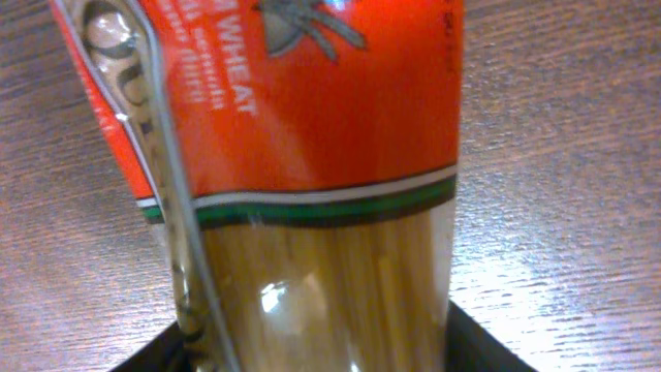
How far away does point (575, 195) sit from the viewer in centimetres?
8.8

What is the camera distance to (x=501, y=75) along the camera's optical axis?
0.08m

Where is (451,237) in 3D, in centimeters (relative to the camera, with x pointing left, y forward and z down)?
(-3.5, 9.5, 1.5)

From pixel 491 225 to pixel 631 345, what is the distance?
5.6 cm

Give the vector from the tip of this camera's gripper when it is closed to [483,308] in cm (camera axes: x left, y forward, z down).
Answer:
(-4.7, 0.5, 0.2)

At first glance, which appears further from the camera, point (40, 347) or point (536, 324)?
point (40, 347)

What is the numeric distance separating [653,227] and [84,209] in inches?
6.58

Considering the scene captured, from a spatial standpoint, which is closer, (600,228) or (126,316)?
(600,228)

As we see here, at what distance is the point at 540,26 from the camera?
0.261ft

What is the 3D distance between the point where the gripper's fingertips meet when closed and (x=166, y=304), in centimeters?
5.9

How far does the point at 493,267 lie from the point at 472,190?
0.079 feet

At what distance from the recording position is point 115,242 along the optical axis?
110 mm

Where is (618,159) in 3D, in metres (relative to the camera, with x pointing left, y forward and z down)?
(-0.074, 0.085, -0.006)

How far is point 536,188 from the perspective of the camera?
89 mm

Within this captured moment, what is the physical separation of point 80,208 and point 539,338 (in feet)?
0.49

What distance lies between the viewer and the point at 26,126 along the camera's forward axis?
104 mm

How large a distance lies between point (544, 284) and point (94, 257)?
0.14 meters

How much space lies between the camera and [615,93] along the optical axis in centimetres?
8.1

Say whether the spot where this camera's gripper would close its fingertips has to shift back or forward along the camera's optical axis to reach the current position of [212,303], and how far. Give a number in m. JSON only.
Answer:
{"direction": "back", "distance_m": 0.033}

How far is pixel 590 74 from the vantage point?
8.1 centimetres

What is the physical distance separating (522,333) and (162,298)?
11.6cm

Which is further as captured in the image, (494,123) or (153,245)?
(153,245)

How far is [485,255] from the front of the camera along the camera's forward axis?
0.10 metres

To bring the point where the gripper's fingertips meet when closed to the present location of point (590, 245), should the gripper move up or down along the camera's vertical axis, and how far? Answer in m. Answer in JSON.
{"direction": "up", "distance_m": 0.018}

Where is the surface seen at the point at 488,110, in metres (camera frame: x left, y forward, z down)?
(-0.041, 0.086, -0.019)
